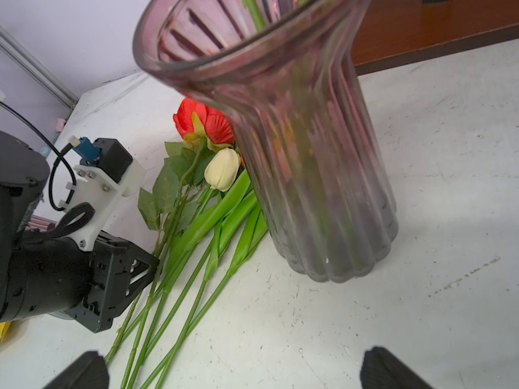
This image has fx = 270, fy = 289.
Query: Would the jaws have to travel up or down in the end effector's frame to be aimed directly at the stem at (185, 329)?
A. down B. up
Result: A
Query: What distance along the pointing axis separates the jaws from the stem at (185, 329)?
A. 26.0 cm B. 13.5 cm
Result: B
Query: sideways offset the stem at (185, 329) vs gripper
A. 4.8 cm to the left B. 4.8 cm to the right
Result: A
